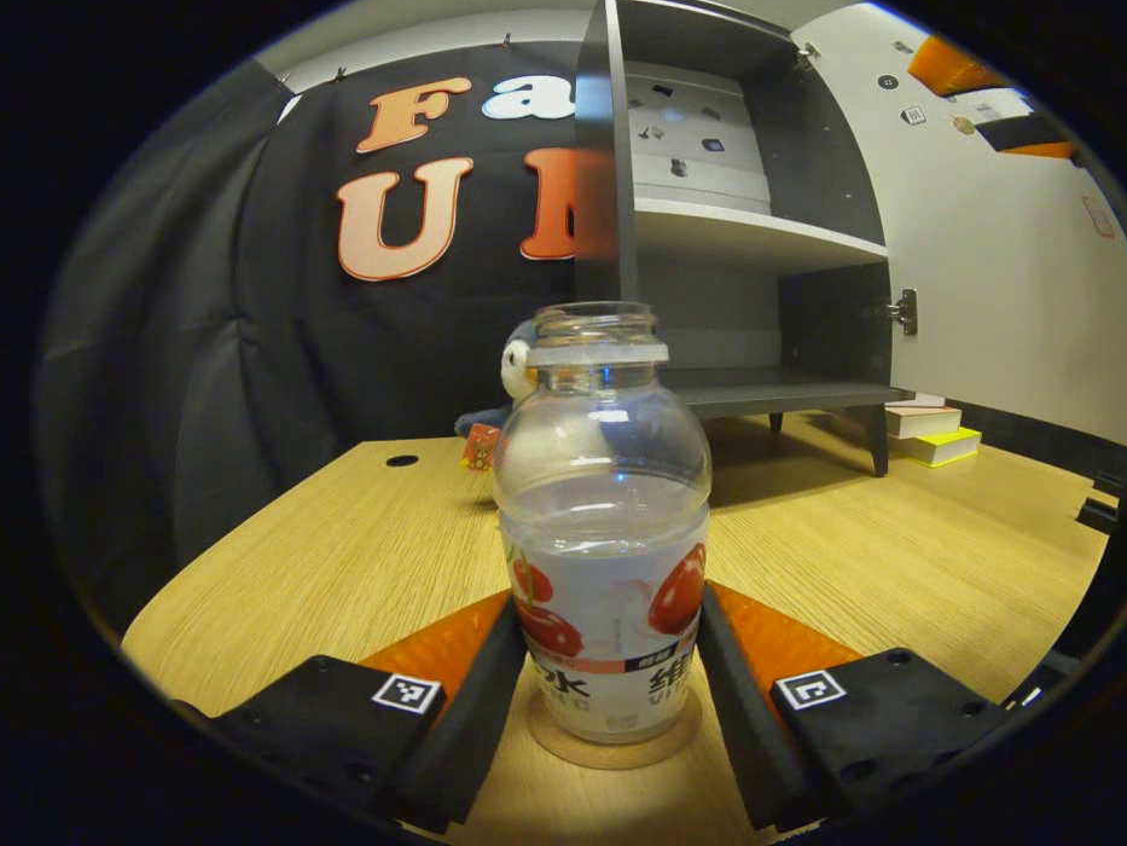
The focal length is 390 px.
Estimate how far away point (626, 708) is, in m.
0.099
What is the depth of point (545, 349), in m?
0.102
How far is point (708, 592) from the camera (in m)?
0.123
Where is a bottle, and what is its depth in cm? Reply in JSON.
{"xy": [600, 487], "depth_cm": 9.4}
